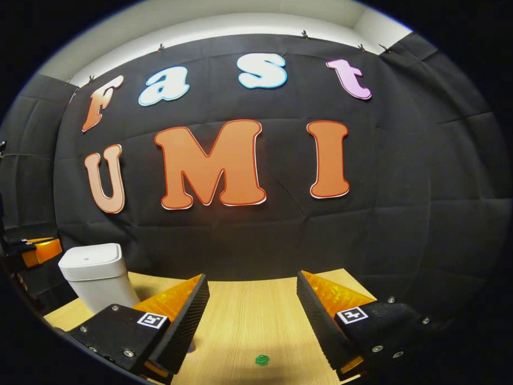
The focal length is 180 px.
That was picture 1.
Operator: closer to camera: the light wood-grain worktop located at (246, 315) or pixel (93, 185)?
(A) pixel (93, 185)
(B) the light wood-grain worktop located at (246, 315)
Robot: (B)
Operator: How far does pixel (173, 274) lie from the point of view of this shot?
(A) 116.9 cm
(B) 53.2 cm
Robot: (B)
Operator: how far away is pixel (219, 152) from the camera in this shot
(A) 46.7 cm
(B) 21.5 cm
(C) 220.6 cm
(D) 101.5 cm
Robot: (A)
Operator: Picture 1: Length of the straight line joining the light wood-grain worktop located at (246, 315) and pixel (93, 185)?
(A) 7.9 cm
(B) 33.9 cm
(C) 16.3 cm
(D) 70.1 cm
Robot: (D)
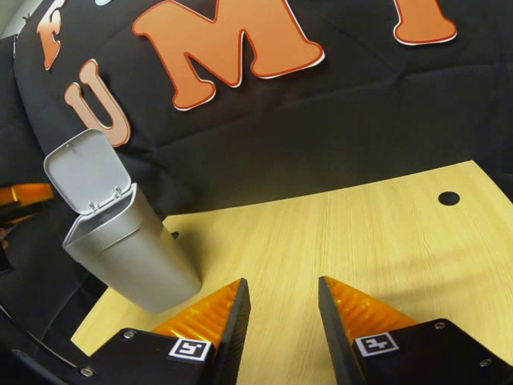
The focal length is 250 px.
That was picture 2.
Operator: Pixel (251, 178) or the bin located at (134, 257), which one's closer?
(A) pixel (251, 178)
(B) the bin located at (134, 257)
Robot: (B)
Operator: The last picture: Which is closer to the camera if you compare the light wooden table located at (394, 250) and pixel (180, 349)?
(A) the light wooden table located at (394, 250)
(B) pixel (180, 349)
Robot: (B)
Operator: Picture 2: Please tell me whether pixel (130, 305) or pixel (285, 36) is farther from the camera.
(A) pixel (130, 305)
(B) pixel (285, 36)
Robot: (A)
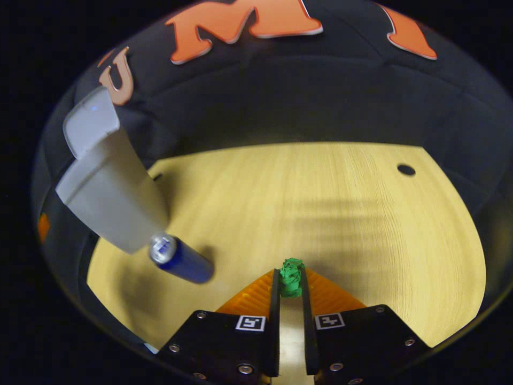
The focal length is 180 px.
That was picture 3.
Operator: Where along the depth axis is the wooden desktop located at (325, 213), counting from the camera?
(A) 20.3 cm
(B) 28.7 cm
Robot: (B)
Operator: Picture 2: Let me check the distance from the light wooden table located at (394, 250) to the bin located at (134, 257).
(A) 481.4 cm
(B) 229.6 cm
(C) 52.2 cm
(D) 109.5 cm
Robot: (C)
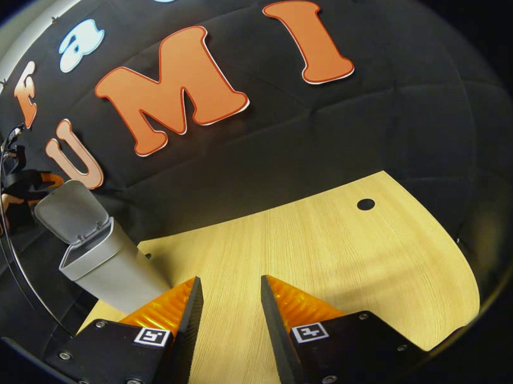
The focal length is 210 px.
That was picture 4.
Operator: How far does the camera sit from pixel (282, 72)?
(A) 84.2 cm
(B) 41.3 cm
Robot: (B)
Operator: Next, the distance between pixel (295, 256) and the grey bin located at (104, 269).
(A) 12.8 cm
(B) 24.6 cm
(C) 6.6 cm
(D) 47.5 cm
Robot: (D)
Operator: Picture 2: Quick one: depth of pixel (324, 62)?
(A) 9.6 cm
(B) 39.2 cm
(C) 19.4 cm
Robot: (B)
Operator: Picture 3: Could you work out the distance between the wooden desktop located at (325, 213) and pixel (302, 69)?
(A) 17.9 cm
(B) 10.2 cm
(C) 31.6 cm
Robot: (C)
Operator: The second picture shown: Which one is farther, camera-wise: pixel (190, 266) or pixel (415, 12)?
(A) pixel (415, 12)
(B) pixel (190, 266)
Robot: (B)
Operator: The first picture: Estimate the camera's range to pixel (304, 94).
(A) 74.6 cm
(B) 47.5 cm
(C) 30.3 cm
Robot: (B)
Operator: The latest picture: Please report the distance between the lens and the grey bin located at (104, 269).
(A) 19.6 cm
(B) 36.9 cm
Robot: (B)
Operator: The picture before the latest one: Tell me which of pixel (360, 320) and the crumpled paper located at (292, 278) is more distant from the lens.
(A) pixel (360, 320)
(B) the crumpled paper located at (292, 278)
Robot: (B)
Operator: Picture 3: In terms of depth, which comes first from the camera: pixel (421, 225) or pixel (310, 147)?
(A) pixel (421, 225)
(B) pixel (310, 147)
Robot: (A)
